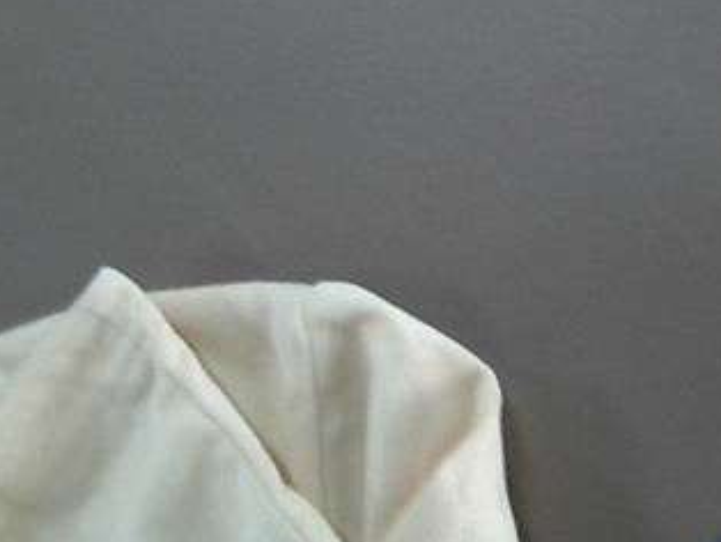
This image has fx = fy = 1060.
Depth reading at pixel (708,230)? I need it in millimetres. 222
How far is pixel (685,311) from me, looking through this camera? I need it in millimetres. 223
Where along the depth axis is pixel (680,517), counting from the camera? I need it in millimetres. 221
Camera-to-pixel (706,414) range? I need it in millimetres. 220
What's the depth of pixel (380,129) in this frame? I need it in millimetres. 245
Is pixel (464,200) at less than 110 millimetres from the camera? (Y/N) N
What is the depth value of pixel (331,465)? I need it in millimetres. 242
